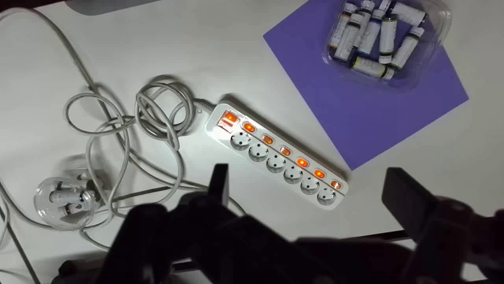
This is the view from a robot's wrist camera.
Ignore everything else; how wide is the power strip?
8.3 cm

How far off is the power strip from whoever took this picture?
57.9 cm

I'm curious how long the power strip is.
31.6 cm

